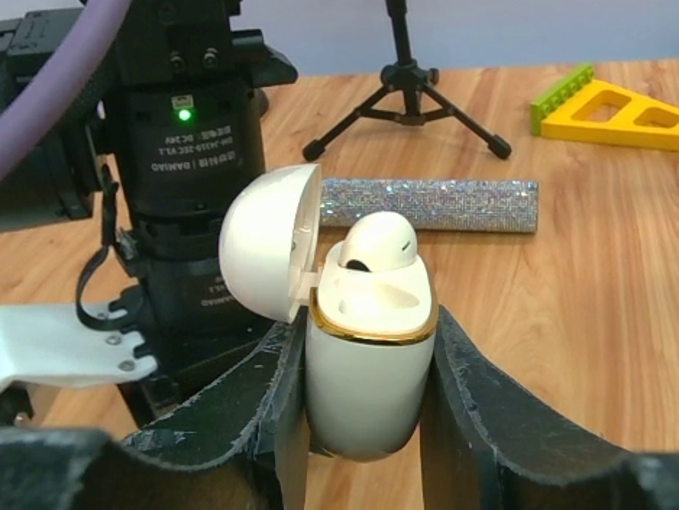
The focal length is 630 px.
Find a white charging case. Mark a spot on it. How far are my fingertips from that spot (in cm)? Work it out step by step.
Where the fingertips would meet: pixel (370, 312), depth ≈ 14.9 cm
White charging case: pixel (371, 328), depth ≈ 9.9 cm
Forward = object depth − fingertip depth = 9.9 − 14.9 = -5.0 cm
Right of the fingertips ≈ 0.1 cm
Down from the fingertips ≈ -0.3 cm
Distance = √(forward² + right² + down²) = √((-5.0)² + 0.1² + (-0.3)²) = 5.0 cm
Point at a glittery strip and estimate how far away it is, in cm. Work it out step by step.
Pixel: (443, 205)
Edge pixels: (429, 179), (429, 229)
Size in the image = 229 − 179 = 50 px
Physical size ≈ 3.8 cm
Distance from the camera = focal length × physical size ÷ size in the image = 630 × 3.8 ÷ 50 = 47.9 cm
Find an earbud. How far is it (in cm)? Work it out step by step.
Pixel: (380, 244)
Edge pixels: (343, 241), (416, 241)
Size in the image = 416 − 343 = 73 px
Physical size ≈ 1.5 cm
Distance from the camera = focal length × physical size ÷ size in the image = 630 × 1.5 ÷ 73 = 12.9 cm
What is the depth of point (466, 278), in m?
0.451
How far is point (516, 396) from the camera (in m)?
0.093
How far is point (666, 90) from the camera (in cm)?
61.2
